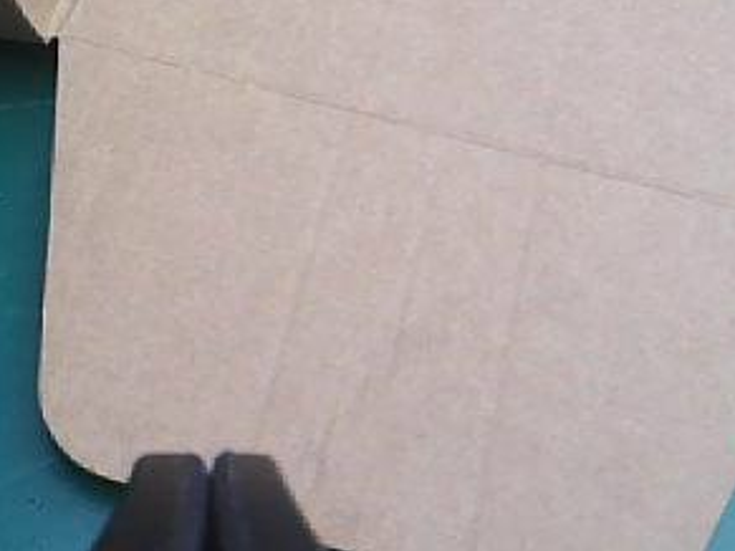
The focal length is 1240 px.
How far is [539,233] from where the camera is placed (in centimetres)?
28.1

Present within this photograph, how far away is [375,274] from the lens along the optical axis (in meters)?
0.272

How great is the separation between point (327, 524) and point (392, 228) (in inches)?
2.71

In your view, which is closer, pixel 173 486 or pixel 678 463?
pixel 173 486

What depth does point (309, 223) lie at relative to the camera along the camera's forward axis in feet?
0.908

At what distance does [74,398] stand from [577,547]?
102mm

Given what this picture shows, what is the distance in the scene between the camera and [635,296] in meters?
0.275

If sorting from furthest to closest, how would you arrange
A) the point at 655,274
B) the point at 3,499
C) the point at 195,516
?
1. the point at 655,274
2. the point at 3,499
3. the point at 195,516

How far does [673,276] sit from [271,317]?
0.086 m

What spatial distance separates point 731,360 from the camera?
0.887 feet

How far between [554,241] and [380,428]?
2.35 inches

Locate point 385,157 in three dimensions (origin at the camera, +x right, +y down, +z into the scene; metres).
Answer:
(0.004, -0.027, 0.287)

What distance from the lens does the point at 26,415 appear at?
0.250m

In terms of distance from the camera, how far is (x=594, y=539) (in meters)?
0.248

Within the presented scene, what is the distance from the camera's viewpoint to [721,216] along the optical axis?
28.8cm

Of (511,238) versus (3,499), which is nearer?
(3,499)

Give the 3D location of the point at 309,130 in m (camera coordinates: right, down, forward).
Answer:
(-0.013, -0.034, 0.289)

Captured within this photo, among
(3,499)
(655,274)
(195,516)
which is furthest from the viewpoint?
(655,274)

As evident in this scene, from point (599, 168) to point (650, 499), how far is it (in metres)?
0.077

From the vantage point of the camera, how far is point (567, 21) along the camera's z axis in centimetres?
31.3

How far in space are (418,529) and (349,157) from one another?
0.087 metres

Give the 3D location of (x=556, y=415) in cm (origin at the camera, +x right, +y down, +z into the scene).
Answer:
(3.7, 2.8, 26.0)

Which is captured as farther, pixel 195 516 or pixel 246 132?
pixel 246 132
